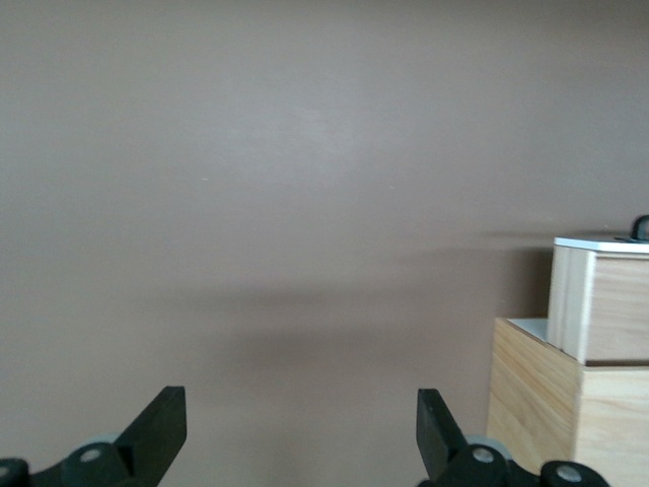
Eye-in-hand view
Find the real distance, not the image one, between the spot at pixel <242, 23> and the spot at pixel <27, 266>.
477 mm

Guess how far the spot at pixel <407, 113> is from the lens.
583 mm

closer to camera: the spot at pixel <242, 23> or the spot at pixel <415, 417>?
the spot at pixel <242, 23>

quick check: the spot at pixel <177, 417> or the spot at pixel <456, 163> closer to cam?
the spot at pixel <177, 417>

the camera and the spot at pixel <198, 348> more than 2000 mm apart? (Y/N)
N

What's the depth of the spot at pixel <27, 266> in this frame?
582 mm

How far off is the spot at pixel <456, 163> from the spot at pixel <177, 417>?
552 mm

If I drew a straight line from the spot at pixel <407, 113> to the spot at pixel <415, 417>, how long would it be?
487 mm

